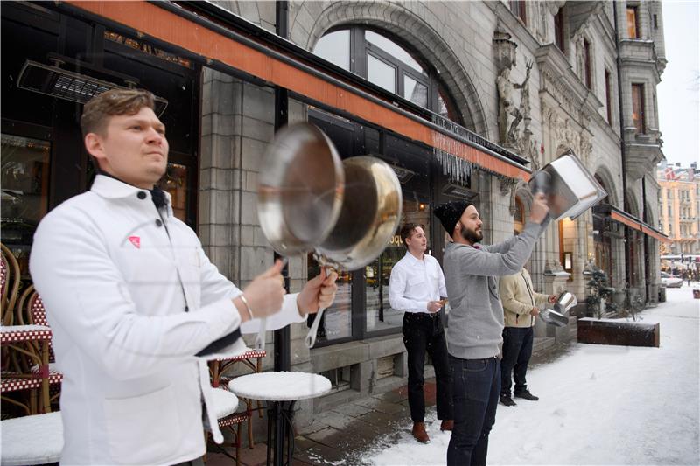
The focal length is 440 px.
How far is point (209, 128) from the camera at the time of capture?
4.17 m

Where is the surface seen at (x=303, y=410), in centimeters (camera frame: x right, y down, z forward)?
(-48, 180, 448)

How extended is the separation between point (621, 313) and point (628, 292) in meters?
0.77

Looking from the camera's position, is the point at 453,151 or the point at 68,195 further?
the point at 453,151

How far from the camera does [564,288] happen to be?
11.9m

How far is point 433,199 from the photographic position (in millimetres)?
7781

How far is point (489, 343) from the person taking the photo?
288 centimetres

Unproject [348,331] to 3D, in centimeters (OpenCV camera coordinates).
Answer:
(-2, 136, 606)

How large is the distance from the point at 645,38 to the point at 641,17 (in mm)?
1082

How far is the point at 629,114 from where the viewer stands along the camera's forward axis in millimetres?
21750

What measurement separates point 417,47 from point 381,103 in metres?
3.73

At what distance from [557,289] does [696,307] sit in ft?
38.4

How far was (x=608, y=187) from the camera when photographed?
62.4ft

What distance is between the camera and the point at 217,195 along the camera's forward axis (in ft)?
13.3

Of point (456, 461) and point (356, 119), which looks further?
point (356, 119)

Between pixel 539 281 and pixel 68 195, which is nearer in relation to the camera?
pixel 68 195

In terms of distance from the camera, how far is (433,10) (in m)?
7.55

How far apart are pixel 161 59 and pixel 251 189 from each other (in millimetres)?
1441

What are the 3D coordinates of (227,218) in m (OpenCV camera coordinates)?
(-1.14, -0.14, 4.09)

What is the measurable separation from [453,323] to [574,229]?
39.7ft

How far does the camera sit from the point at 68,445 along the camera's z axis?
1.21 meters

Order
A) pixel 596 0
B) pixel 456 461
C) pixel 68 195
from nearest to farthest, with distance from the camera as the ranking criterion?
pixel 456 461, pixel 68 195, pixel 596 0

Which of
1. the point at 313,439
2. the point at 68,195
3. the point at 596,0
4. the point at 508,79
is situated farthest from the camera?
the point at 596,0
